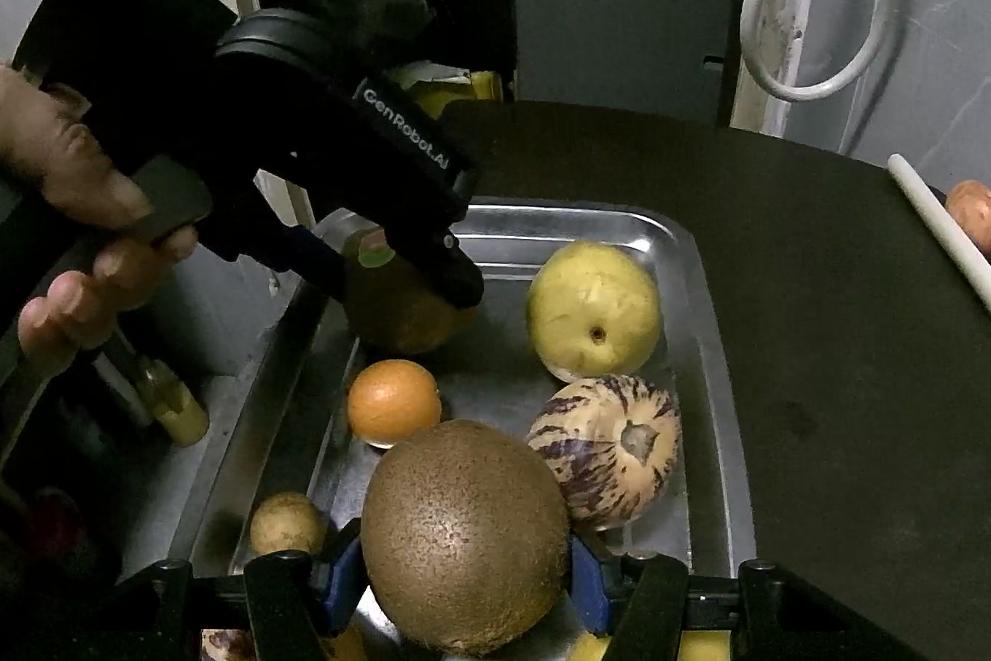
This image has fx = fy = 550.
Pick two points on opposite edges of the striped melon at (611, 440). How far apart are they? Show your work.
Real size ≈ 4.7 cm
Endpoints: (576, 381), (648, 503)
Apparent size = sqrt((648 - 576)^2 + (503 - 381)^2) = 142 px
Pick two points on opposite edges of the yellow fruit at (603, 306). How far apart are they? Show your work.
Real size ≈ 5.2 cm
Endpoints: (527, 318), (659, 299)
Apparent size = sqrt((659 - 527)^2 + (318 - 299)^2) = 133 px
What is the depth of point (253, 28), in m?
0.107
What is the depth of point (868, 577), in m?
0.168
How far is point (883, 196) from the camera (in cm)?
33.1
